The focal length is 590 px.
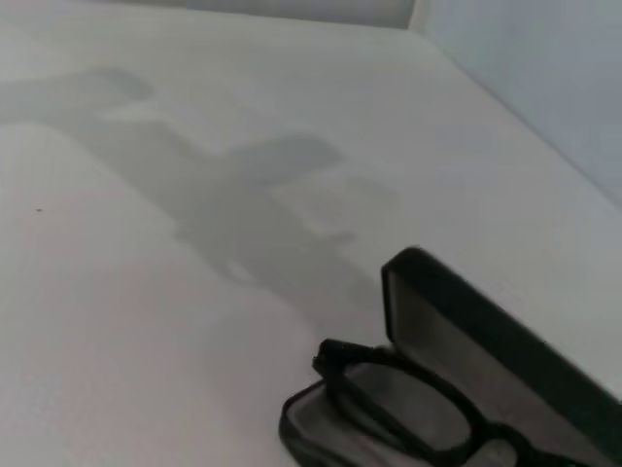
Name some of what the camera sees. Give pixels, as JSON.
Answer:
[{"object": "lid", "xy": [486, 325]}, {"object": "glasses", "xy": [417, 409]}]

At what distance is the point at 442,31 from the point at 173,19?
280mm

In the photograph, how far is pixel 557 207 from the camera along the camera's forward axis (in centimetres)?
43.8

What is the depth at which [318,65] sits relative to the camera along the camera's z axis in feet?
1.790

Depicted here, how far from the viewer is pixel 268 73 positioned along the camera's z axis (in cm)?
50.9

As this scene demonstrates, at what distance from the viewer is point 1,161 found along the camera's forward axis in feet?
1.106

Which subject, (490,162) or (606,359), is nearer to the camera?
(606,359)

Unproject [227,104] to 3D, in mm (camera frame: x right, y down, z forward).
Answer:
(-68, -100, 450)

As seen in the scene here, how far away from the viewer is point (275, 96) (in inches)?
18.82

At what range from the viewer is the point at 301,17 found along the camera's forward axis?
24.86 inches

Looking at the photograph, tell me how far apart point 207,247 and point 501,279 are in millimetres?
175

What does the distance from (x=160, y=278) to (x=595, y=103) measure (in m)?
0.369

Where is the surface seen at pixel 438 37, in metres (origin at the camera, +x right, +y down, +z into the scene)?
(0.131, -0.214, 0.641)

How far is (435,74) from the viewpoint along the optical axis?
1.927 ft

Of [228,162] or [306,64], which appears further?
[306,64]

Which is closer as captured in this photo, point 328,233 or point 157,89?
point 328,233

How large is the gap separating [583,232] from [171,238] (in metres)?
0.285

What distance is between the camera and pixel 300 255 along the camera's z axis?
1.085 ft
